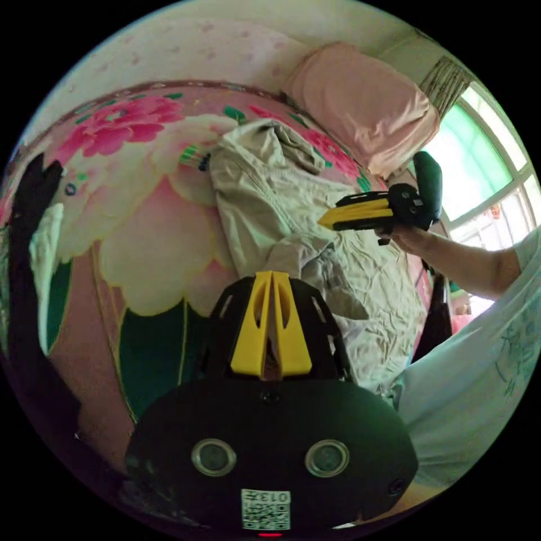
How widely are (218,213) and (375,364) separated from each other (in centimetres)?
40.2

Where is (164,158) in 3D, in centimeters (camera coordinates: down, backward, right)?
(-23.4, -21.8, -21.6)

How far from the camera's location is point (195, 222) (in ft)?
0.679

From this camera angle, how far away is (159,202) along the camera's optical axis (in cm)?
19.2

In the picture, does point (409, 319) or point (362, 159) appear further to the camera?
point (362, 159)

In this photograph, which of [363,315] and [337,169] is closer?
[363,315]

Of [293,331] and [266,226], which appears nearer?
[293,331]

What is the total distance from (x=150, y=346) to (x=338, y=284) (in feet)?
0.914

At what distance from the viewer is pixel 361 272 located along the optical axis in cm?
31.4

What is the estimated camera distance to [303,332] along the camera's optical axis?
7.6cm

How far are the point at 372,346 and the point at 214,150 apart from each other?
0.490m

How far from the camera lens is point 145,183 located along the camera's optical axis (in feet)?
0.618

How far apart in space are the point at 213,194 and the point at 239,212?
69 millimetres

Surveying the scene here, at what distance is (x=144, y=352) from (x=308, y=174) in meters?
0.455

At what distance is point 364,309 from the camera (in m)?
0.238

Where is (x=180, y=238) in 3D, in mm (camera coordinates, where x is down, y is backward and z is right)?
(-50, -191, -124)

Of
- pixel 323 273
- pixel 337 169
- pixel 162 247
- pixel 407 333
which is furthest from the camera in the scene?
pixel 337 169

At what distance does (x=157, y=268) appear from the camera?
165 mm

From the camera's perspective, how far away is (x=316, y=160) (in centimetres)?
40.9

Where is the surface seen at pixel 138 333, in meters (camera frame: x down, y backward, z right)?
(0.064, -0.131, -0.148)

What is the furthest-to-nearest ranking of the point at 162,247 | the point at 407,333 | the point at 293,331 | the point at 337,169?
the point at 337,169
the point at 407,333
the point at 162,247
the point at 293,331

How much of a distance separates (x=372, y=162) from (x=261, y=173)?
937mm

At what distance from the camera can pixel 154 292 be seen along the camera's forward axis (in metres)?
0.155
